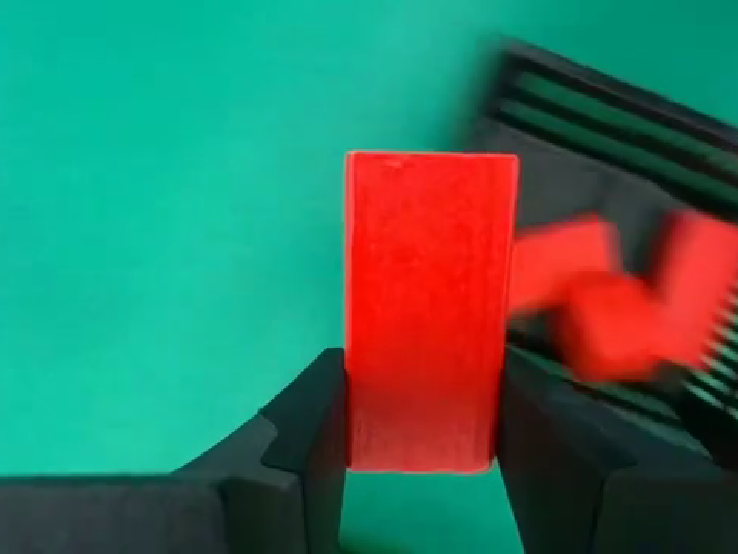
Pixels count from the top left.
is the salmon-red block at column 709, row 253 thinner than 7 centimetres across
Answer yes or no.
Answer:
yes
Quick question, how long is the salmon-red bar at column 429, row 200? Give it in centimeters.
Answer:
5.9
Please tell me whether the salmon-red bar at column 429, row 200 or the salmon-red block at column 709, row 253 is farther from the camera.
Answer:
salmon-red block
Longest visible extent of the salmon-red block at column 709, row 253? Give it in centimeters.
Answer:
6.2
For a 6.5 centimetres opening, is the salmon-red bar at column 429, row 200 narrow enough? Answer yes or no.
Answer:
yes
